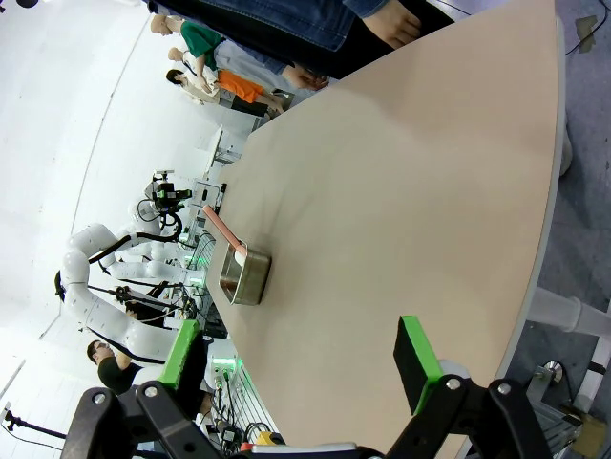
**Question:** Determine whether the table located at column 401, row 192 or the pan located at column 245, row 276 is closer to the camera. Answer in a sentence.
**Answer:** The table is nearer.

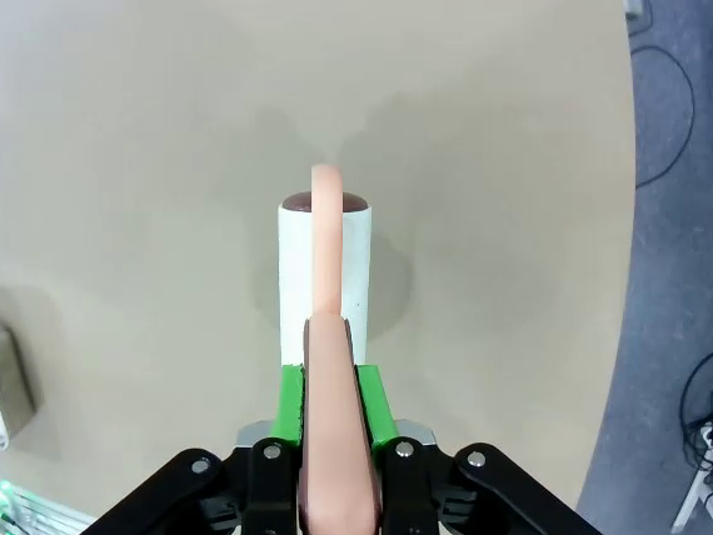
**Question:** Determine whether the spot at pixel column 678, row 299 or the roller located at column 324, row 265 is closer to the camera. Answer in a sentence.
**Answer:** The roller located at column 324, row 265 is nearer.

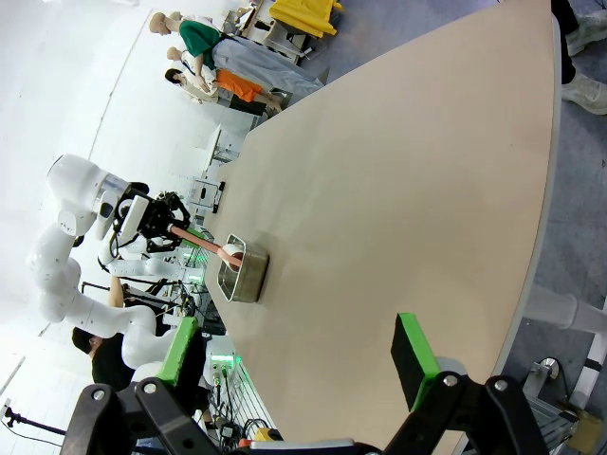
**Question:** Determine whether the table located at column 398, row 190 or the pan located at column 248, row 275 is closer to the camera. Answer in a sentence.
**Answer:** The table is nearer.

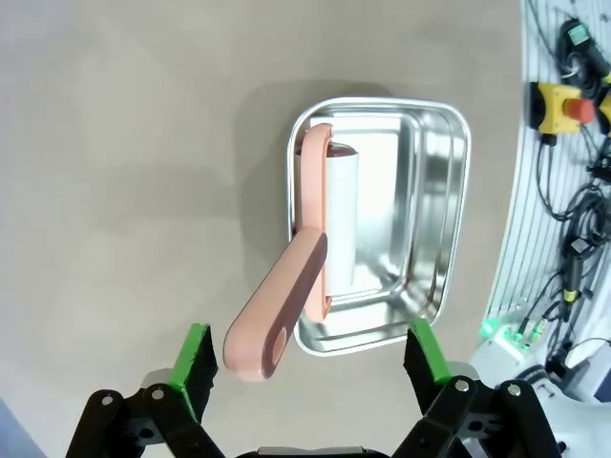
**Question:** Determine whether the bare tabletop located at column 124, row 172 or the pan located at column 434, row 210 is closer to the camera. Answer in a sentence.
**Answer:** The bare tabletop is nearer.

